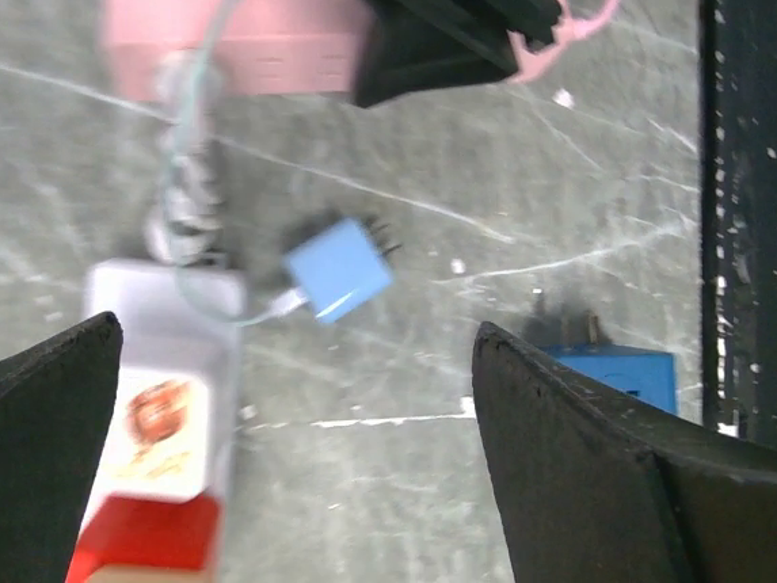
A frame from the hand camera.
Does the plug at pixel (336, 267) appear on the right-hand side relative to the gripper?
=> Yes.
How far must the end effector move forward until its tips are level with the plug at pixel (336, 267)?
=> 10.1 cm.
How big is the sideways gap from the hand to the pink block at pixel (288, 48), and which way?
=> Left: 0.9 cm.
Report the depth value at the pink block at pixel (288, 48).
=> 23.8 cm.
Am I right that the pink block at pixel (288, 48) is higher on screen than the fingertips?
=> Yes.
